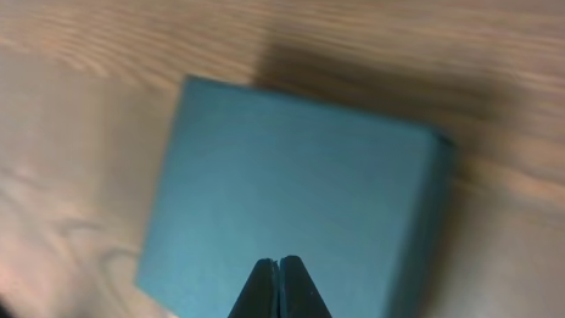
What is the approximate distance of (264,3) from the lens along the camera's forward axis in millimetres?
385

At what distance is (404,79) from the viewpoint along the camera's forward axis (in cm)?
31.1

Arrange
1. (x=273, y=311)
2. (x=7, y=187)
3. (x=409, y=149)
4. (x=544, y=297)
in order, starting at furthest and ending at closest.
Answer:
(x=7, y=187), (x=544, y=297), (x=409, y=149), (x=273, y=311)

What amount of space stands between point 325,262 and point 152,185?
0.886 feet

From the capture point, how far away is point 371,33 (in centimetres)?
32.7

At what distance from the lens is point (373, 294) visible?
0.228 m

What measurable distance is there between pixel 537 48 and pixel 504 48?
20 mm

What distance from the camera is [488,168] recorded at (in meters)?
0.278

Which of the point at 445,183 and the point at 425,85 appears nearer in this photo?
the point at 445,183

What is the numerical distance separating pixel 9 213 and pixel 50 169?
132 mm

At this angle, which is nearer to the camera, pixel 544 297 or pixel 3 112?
pixel 544 297

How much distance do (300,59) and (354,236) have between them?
0.188 m

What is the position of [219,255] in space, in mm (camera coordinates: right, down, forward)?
(-45, 69, 286)

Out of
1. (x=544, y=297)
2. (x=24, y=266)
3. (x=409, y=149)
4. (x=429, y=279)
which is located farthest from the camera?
(x=24, y=266)

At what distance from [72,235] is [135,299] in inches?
5.71

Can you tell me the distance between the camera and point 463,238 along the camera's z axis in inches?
11.18

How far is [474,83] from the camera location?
0.935ft

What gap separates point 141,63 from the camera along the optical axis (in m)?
0.473

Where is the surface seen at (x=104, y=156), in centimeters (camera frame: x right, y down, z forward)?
(-22.8, -0.3, 49.7)

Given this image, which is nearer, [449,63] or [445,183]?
[445,183]

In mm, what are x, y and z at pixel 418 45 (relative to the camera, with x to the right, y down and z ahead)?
(106, -89, 307)

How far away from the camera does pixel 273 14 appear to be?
37.9cm

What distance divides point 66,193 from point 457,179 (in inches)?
19.31
